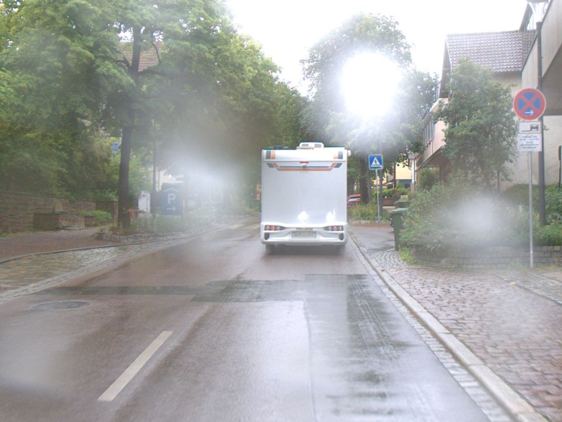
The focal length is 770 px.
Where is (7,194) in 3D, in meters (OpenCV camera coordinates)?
(-9.48, -0.55, 27.17)

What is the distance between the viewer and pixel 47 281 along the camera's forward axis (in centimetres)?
1456

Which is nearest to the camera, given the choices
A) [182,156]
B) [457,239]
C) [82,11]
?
[457,239]

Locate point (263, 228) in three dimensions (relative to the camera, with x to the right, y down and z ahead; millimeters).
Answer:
(-427, 423, 19460)

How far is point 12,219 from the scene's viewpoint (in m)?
27.6

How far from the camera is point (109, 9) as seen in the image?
74.2 feet

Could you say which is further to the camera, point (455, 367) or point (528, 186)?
point (528, 186)

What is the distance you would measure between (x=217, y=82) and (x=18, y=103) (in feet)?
30.3

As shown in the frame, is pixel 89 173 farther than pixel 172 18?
Yes

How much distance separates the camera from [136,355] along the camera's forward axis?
25.0ft

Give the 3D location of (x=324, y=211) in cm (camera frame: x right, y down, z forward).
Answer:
(110, 2, 1945)

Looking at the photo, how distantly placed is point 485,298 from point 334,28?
1515 inches

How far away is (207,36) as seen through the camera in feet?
81.2

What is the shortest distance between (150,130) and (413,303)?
1959 centimetres

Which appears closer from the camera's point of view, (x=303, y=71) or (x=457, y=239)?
(x=457, y=239)

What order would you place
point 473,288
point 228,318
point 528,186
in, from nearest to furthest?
point 228,318
point 473,288
point 528,186

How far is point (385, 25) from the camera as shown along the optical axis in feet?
147

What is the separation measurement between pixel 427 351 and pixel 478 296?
4013 mm

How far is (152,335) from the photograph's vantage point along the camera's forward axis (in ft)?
28.2

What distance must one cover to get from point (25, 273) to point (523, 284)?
381 inches

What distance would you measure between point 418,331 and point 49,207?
25.0 metres

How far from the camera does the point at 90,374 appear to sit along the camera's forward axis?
6.90 m

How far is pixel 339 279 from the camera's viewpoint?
63.5ft
